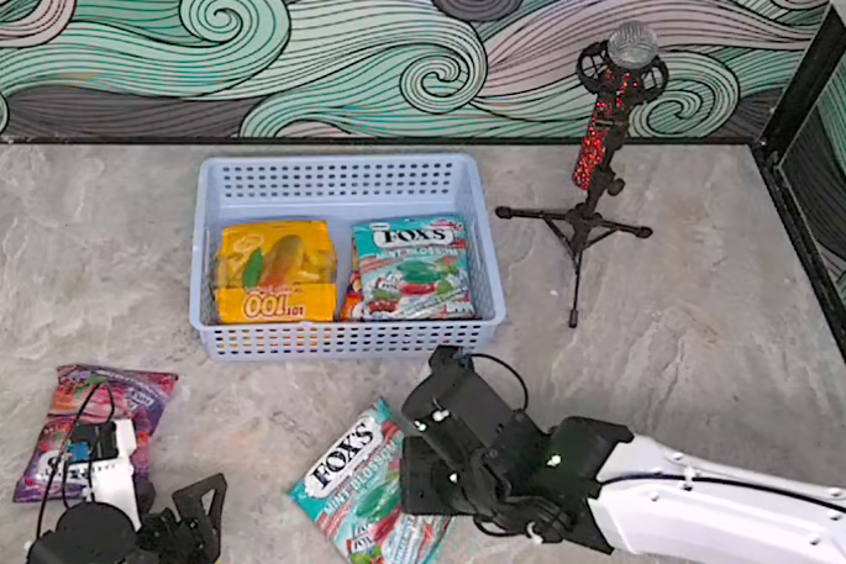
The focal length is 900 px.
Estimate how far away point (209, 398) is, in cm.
98.8
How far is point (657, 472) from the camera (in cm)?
56.8
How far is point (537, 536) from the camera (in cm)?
60.3
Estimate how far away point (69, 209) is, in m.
1.168
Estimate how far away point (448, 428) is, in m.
0.663
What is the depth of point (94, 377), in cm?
97.4
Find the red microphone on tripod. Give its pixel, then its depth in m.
(628, 69), 0.960 m
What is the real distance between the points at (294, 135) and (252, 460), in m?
0.500
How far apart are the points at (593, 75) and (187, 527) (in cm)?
63.1
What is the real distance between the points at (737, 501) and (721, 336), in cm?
56.7
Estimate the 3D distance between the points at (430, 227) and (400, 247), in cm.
4.6
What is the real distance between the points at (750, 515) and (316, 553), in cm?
46.3
